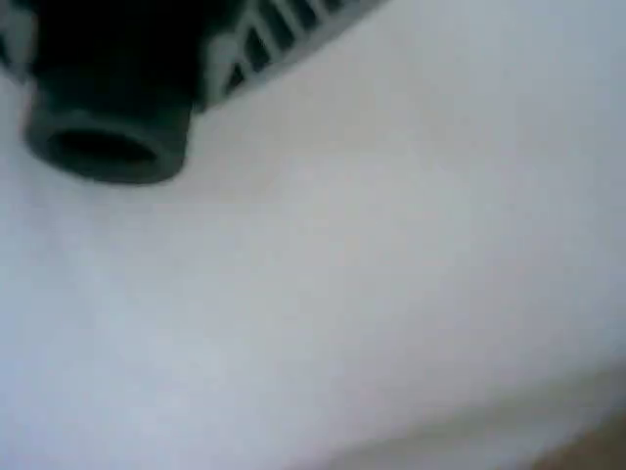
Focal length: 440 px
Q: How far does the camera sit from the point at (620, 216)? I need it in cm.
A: 12.2
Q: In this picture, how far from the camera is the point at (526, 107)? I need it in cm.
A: 11.9
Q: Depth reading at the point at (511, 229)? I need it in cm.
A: 12.9
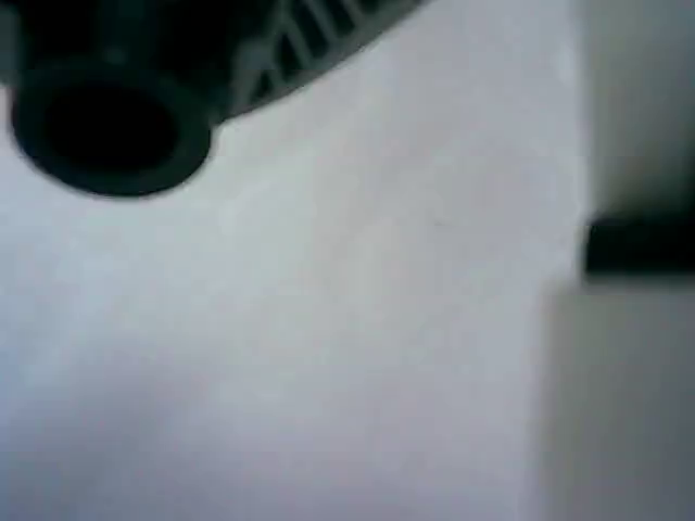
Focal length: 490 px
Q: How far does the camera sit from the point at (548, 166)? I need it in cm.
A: 17.0
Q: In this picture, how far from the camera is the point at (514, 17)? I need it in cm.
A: 15.0
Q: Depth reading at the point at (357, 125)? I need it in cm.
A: 16.7
